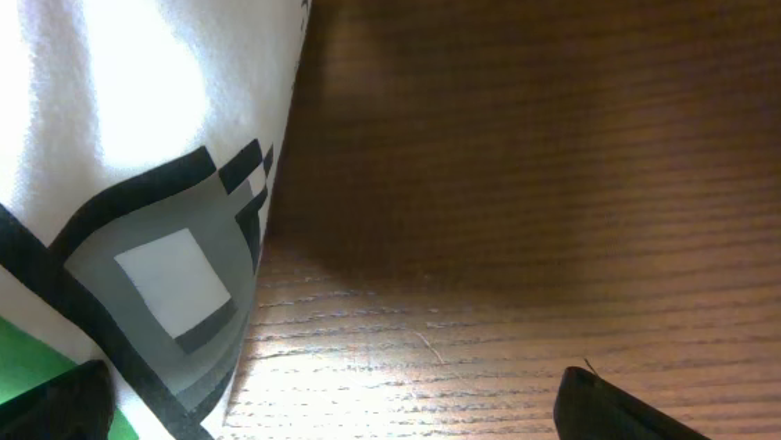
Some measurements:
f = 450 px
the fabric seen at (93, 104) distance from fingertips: 72 mm
